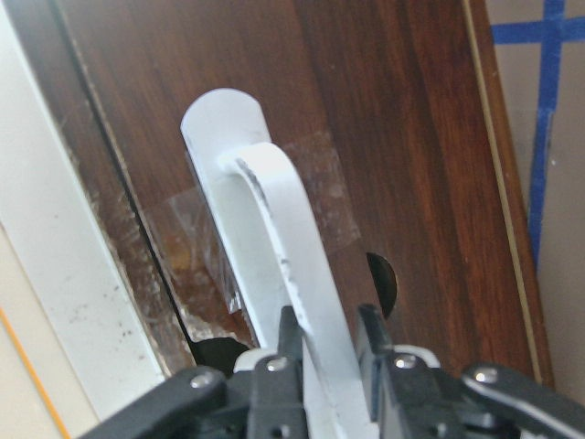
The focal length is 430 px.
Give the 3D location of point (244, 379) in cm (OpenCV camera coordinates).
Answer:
(-1.5, 4.2, 11.2)

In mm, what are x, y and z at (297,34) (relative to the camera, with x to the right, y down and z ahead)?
(-1, -76, 176)

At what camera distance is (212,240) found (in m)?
0.170

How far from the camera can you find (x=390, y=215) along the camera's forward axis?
0.204 m

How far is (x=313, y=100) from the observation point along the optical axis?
182mm

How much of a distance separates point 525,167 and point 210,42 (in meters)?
0.171

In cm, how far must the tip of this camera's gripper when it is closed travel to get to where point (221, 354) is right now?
5.0

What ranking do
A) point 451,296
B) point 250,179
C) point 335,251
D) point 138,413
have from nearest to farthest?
point 138,413
point 250,179
point 335,251
point 451,296

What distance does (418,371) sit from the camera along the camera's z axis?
0.344 ft

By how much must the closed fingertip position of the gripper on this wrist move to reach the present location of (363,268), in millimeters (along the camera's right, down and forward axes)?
(18, -15, 41)

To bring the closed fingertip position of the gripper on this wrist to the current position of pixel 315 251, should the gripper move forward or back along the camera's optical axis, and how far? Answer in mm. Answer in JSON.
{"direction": "back", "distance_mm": 24}

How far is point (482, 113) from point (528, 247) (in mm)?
81

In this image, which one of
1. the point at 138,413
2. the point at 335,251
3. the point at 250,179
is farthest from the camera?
the point at 335,251

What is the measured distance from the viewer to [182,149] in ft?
0.530

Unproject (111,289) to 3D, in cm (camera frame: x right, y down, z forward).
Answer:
(-7.0, 2.7, 16.0)

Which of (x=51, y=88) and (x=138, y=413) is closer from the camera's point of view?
(x=138, y=413)

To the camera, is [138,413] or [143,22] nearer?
[138,413]

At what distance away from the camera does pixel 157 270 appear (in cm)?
16.2

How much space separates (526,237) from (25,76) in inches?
9.69

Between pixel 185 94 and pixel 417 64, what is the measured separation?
109mm

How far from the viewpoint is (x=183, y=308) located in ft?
0.549

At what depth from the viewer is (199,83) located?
162 millimetres

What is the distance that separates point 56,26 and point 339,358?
5.69 inches

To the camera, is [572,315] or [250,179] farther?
[572,315]

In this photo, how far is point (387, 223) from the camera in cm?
20.3

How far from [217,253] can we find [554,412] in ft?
0.400

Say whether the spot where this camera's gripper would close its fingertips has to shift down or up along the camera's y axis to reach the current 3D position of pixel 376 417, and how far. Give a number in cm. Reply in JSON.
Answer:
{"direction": "down", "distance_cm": 1.8}
